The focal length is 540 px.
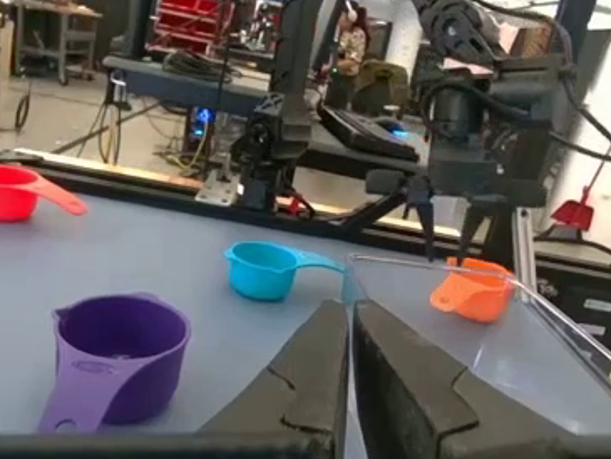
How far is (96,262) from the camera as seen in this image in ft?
1.81

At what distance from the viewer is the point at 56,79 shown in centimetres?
516.1

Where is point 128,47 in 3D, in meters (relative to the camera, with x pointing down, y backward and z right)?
(-0.402, -1.192, -0.393)

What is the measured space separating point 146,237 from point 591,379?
49.8 centimetres

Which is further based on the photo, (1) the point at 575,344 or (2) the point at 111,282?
(1) the point at 575,344

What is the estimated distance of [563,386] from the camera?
50.0cm

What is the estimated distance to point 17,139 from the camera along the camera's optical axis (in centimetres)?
390.9

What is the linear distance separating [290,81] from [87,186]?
0.31 metres

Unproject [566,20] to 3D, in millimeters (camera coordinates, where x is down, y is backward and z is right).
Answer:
(-274, -709, 343)

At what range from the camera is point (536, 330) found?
0.60 metres

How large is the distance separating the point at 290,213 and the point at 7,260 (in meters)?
0.39

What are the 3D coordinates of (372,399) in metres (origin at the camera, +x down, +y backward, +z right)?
(0.027, -0.086, 0.011)

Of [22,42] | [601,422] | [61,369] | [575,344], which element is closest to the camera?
[61,369]

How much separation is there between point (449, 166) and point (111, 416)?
38.8 centimetres

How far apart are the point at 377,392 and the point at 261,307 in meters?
0.46

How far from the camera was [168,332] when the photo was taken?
40.2cm

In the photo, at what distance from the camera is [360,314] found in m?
0.10

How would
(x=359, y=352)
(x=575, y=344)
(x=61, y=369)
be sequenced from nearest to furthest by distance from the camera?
(x=359, y=352), (x=61, y=369), (x=575, y=344)

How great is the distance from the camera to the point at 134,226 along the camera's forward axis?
66.4cm

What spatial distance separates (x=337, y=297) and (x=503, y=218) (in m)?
0.33

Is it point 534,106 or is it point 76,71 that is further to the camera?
point 76,71

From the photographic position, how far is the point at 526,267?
2.401ft

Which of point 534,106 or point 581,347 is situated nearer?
point 534,106
